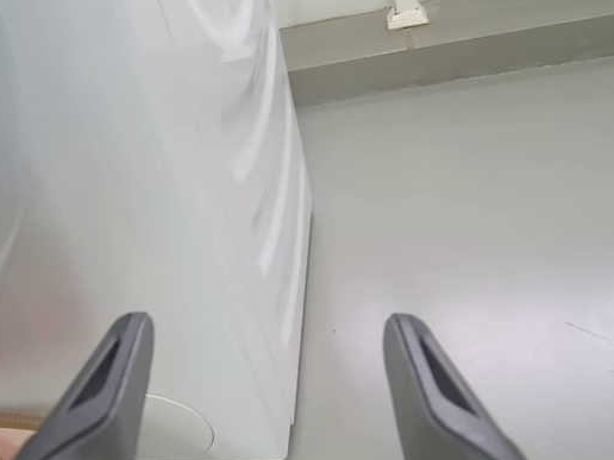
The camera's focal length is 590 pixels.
Question: Answer this for the image: point (438,438) closer to the camera than point (308,114)? Answer yes or no.
Answer: Yes

Question: Tell which is farther away: point (369,309) or point (94,288). Reply in plain English.
Answer: In this photo, of point (369,309) and point (94,288), the more distant one is point (369,309).

Question: Is point (346,39) farther from the camera than point (61,319)? Answer yes or no.
Answer: Yes

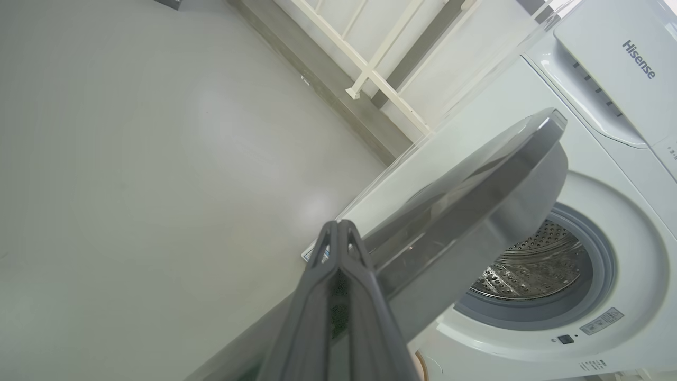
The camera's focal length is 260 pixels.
Question: Answer this for the image: point (306,136) closer to the camera than point (606,87)? Answer yes or no.
Answer: No

Question: Tell which is farther away: point (431,48) or point (264,307). Reply in plain English.
Answer: In this photo, of point (431,48) and point (264,307), the more distant one is point (431,48).

Question: Is point (245,246) farther from the camera than point (341,111)? Answer yes or no.
Answer: No

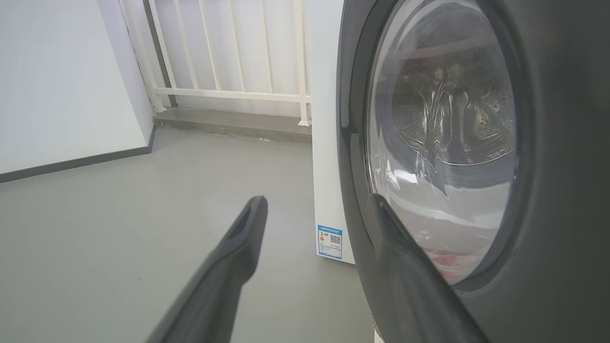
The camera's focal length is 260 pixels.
Question: Answer this for the image: point (346,258) closer to the camera than point (292,323)? Answer yes or no.
Answer: No

Question: Tell which is farther away: point (56,266) or point (276,181). Reply in plain English.
Answer: In this photo, of point (56,266) and point (276,181), the more distant one is point (276,181).

Question: Is point (177,109) farther from the camera than point (199,185)? Answer yes or no.
Answer: Yes

